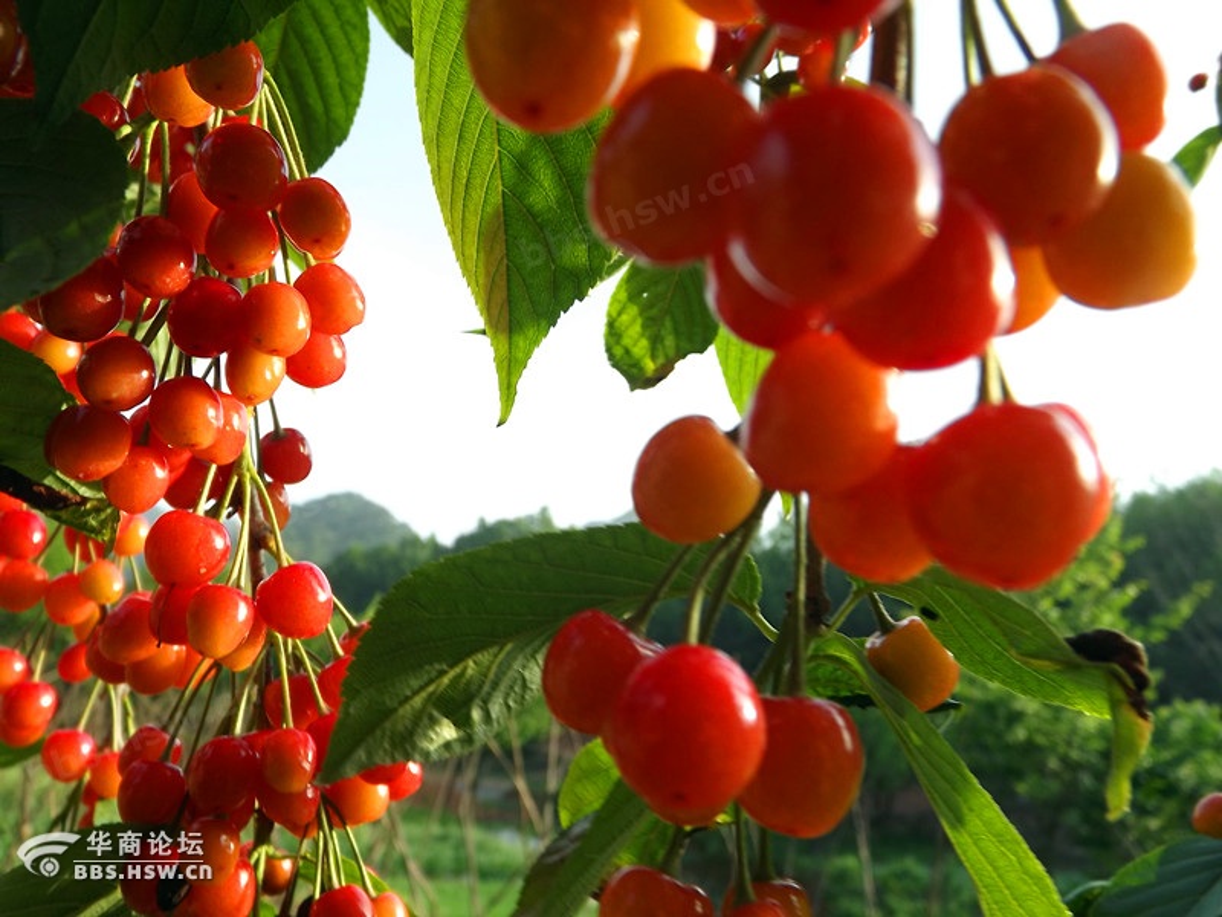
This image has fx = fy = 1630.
Query: Is the ripe red cherry at (x=834, y=196) set back farther from the camera than the green leaf at (x=489, y=638)? Return JSON.
Result: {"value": false}
Query: What's the camera's distance to the red cherry at (x=688, y=732) in cm? Return JSON.
Result: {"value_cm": 15.0}
Query: Which would the camera see as farther away: the spot at pixel (x=1146, y=115) or the cherry stem at (x=741, y=861)? Return JSON.
Result: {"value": "cherry stem at (x=741, y=861)"}
Query: Give the range difference of the spot at pixel (x=51, y=486) relative to the spot at pixel (x=726, y=758). Use cm. Return JSON.
Result: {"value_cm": 10.4}
Query: Depth of the spot at pixel (x=568, y=661) from the viewer in cm? Return JSON.
Result: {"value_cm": 16.7}
Query: How much distance lies between the ripe red cherry at (x=834, y=196) and the cherry stem at (x=741, y=861), point to point in cm? Return JSON.
Result: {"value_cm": 8.3}
